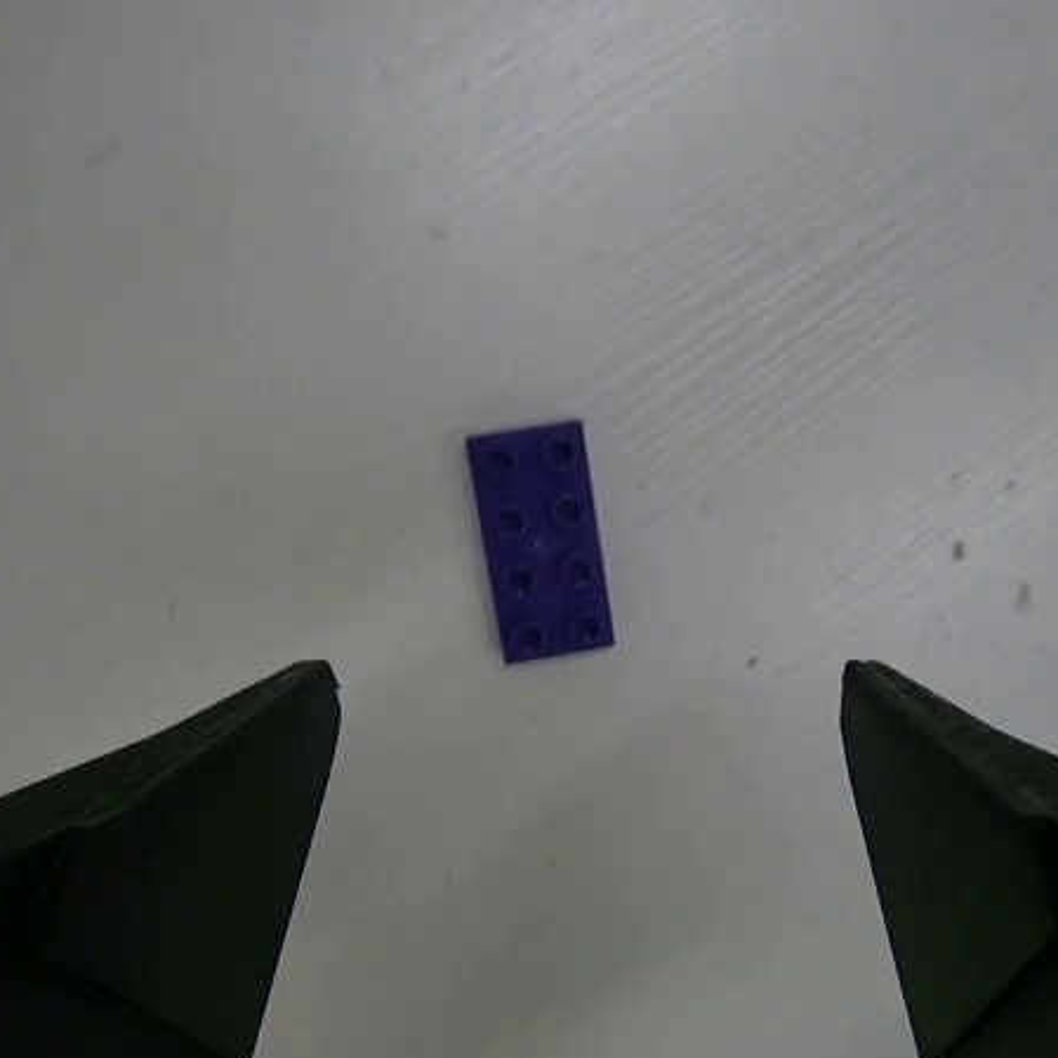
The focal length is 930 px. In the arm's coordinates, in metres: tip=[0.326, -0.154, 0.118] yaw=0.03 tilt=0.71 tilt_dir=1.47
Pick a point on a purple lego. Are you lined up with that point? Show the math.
Purple lego: at (531, 472)
Where the gripper would land if it went straight down: (555, 567)
Error right in the picture ≈ -0.005 m
Error up in the picture ≈ 0.025 m
Picture right, in the arm's axes = (cos(yaw), sin(yaw)) = (cos(0.03), sin(0.03)) = (1.000, 0.030)
Picture up, in the arm's axes = (-sin(yaw), cos(yaw)) = (-0.030, 1.000)
Move = error right × picture right + error up × picture up = -0.005 × (1.000, 0.030) + 0.025 × (-0.030, 1.000) = (-0.006, 0.025) m
Goal = tip + move = (0.326, -0.154) + (-0.006, 0.025) = (0.320, -0.129) m
Distance to move = √((-0.006)² + 0.025²) = 0.026 m
Lined up (within 0.02 m)? 0.026 ≥ 0.02, so no
